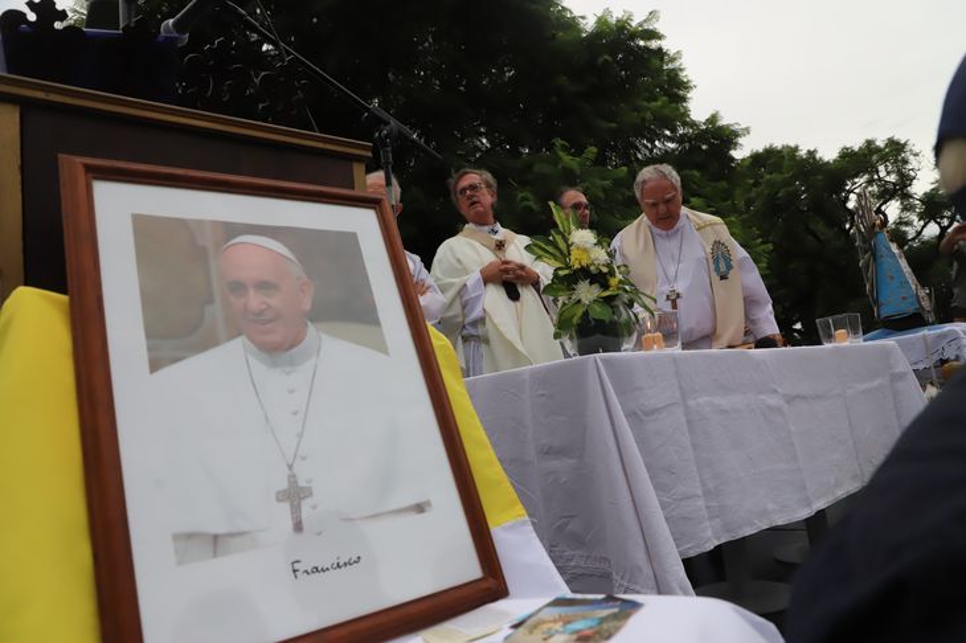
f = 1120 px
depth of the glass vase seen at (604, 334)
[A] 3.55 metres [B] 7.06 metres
A
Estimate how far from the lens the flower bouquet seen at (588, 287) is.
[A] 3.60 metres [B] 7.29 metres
A
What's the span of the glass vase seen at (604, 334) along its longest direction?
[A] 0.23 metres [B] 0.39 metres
A
